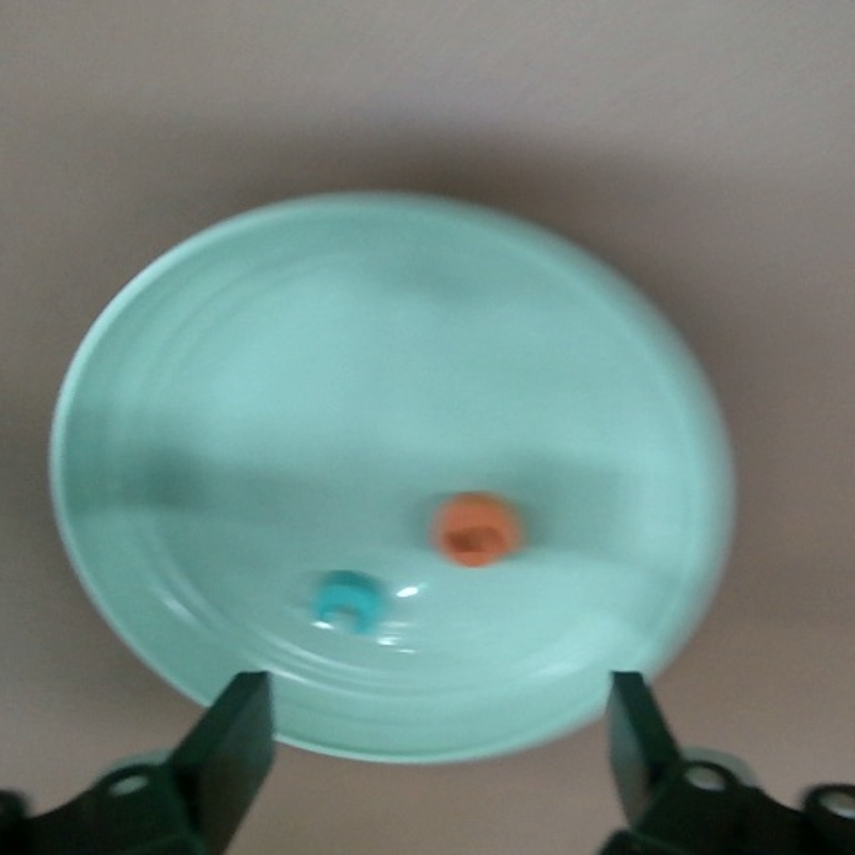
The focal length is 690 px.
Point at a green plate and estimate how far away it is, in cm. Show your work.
Position in the image: (333, 364)
Edge pixels: (52, 478), (731, 478)
Apparent span = 731 - 52 = 679 px
Real span ≈ 20.9 cm
Distance = focal length × real span / apparent span = 690 × 20.9 / 679 = 21.2 cm
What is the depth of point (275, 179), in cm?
18.7
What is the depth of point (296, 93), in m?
0.178
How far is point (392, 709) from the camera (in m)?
0.253
